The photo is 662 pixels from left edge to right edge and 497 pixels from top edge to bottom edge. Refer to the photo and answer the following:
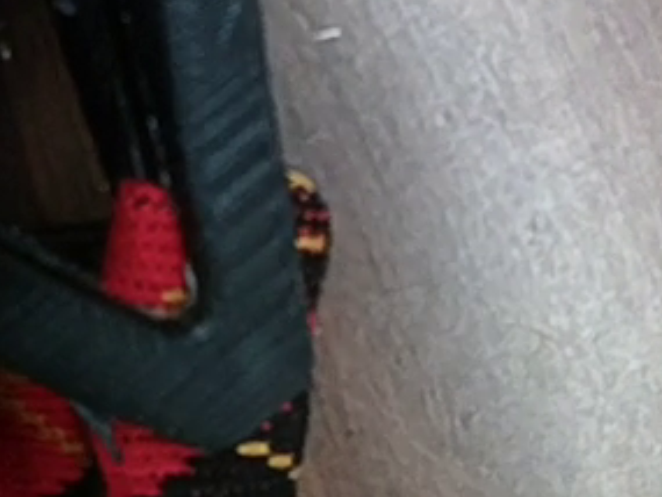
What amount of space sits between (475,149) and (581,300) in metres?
0.025

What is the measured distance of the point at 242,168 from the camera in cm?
6.8

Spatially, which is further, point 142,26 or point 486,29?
point 486,29

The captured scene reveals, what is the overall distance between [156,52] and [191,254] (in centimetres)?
1.9

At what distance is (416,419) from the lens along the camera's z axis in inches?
3.97

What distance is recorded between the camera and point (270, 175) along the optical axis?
0.070m

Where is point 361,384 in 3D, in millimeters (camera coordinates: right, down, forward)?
(4, 17, 100)

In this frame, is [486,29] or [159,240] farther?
[486,29]

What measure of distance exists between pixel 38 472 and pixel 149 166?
0.049 meters

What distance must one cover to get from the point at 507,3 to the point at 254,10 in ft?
0.166

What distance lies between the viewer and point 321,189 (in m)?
0.100

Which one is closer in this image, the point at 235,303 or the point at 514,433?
the point at 235,303

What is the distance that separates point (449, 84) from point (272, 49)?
0.077ft

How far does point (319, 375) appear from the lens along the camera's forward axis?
0.100 m

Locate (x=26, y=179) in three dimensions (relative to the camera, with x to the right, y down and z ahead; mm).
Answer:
(-40, -9, 99)

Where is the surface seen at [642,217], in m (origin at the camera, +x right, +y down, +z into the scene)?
(0.043, -0.004, 0.102)

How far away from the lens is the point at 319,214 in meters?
0.091

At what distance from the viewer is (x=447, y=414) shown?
0.101 metres

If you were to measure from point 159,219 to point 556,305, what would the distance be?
2.24 inches

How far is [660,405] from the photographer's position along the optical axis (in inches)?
4.02

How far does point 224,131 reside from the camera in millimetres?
65
